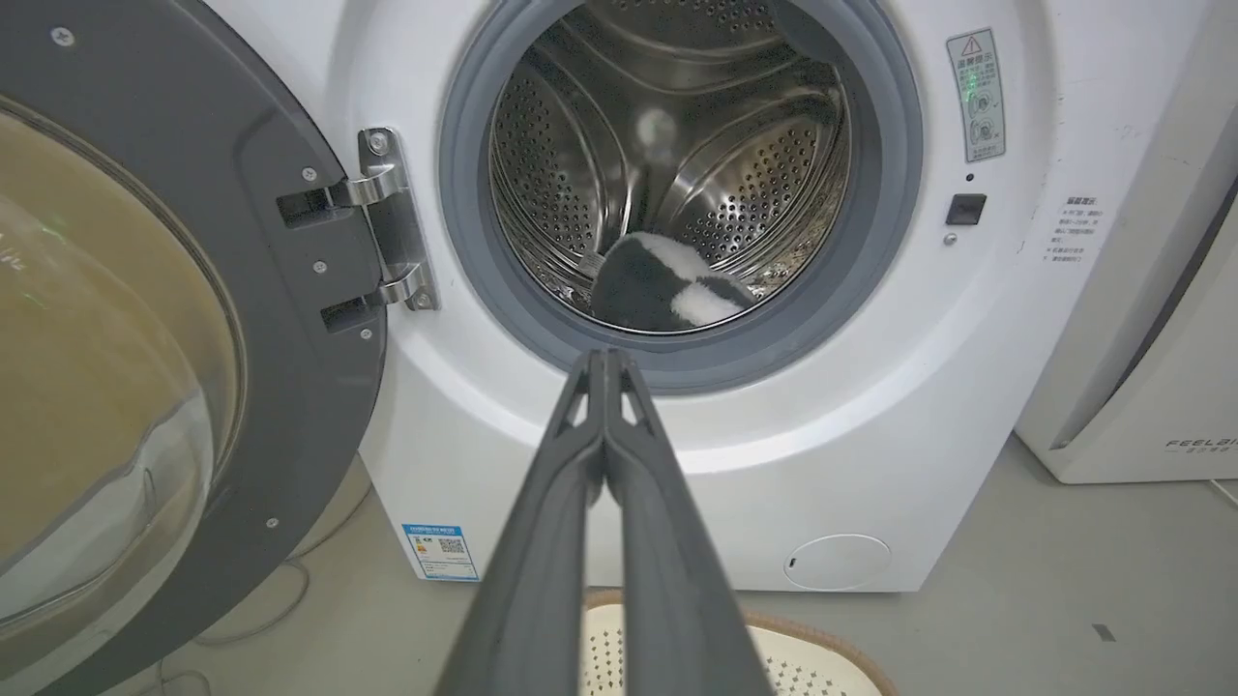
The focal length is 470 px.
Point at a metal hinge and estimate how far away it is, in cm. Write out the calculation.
Location: (380, 194)
Opposite edges: (358, 149), (396, 302)
Apparent size = sqrt((396 - 358)**2 + (302 - 149)**2) = 158 px
Real size ~ 11.1 cm
Distance from the camera = focal length * real size / apparent size = 470 * 11.1 / 158 = 33.0 cm
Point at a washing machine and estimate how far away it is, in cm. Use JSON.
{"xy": [324, 180], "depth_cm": 28.6}
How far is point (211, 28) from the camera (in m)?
0.230
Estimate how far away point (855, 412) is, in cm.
41.3
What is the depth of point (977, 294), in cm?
35.1
